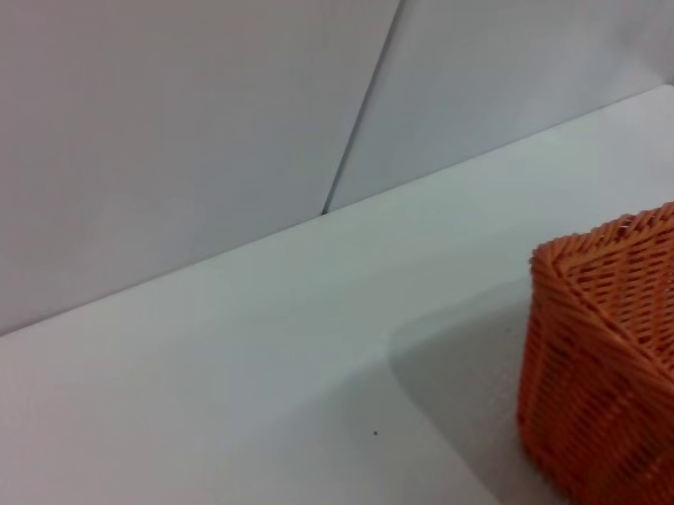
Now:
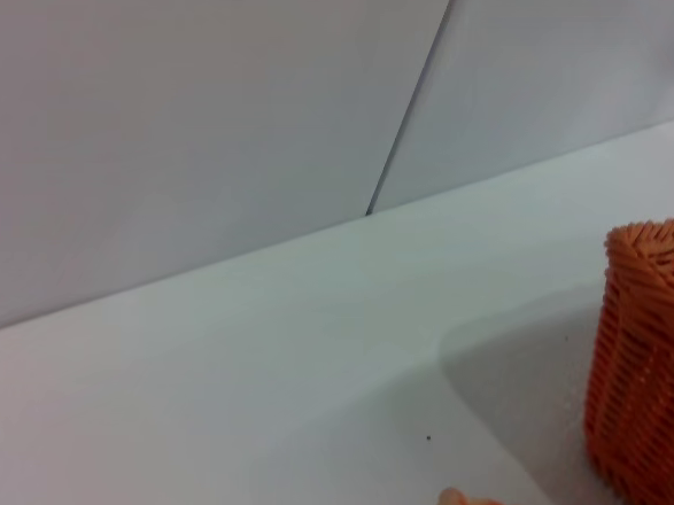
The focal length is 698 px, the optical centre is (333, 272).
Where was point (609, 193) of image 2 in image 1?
[557, 178]
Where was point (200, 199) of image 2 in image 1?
[158, 216]
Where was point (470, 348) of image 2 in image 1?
[417, 344]
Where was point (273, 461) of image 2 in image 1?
[232, 464]
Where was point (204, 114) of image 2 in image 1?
[158, 142]
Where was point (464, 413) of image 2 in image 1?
[409, 408]
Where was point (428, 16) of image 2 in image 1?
[374, 33]
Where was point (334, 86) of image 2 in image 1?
[284, 105]
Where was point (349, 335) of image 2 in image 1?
[304, 337]
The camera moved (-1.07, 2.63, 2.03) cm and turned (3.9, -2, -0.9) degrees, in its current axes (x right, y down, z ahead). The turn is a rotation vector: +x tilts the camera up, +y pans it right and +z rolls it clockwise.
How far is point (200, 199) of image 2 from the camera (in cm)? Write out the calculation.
Same point in image 1: (158, 216)
Lens distortion: small
Corrected for the turn = (158, 216) rotated by (-3.9, 2, 0.9) degrees = (185, 261)
Parallax in y = 261 - 199 = 62 px
Pixels from centre = 261 - 272 = -11 px
Depth = (focal length * move down - pixels from centre * move ahead) / parallax = (698 * 2.63 - (-11) * 2.03) / 62 = (1835.74 - (-22.33)) / 62 = 1858.07 / 62 = 30.0 cm
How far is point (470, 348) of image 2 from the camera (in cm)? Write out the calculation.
Same point in image 1: (417, 344)
Lens distortion: small
Corrected for the turn = (417, 344) rotated by (-3.9, 2, 0.9) degrees = (441, 394)
Parallax in y = 394 - 348 = 46 px
Pixels from centre = 394 - 272 = 122 px
Depth = (focal length * move down - pixels from centre * move ahead) / parallax = (698 * 2.63 - 122 * 2.03) / 46 = (1835.74 - 247.66) / 46 = 1588.08 / 46 = 34.5 cm
